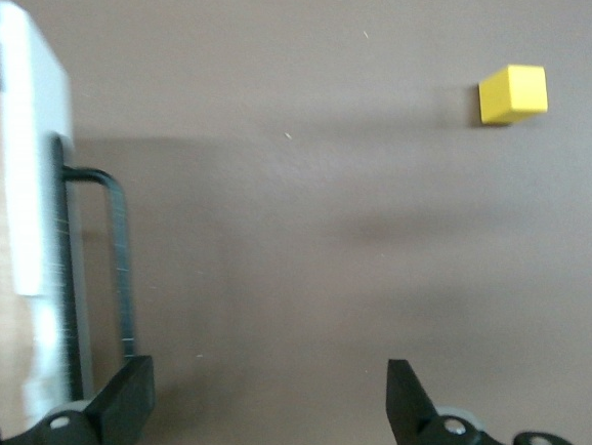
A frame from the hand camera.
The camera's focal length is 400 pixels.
- please estimate depth for point (49, 163)
(A) 0.217m (B) 0.334m (C) 0.142m
- A
- If I'm looking through this camera, how far away is point (69, 64)?
(A) 0.250m (B) 0.366m
- B
- Could you tell me how far apart point (192, 112) and point (49, 163) really are?
(A) 0.108m (B) 0.192m
- B
- Distance, point (176, 226) to point (152, 266)?
(A) 0.085m (B) 0.044m
- B
- Give me the range from the camera to point (211, 99).
(A) 0.396m (B) 0.210m (C) 0.059m (D) 0.112m
- A
- At what distance from the camera does point (398, 315) appear?
(A) 0.612m (B) 0.430m
- B
